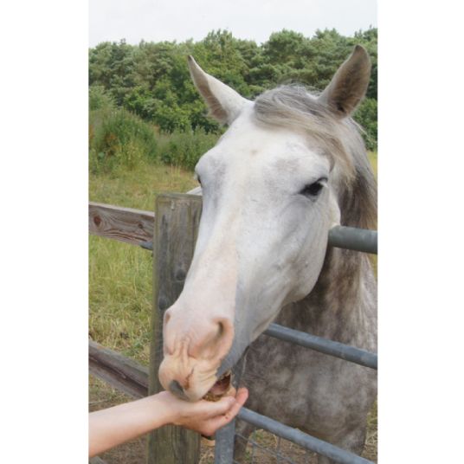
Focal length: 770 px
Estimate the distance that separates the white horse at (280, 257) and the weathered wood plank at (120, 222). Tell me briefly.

It comes to 0.75m.

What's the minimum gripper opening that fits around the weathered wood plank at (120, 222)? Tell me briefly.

It measures about 0.09m.

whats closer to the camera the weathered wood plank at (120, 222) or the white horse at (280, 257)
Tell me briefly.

The closer one is the white horse.

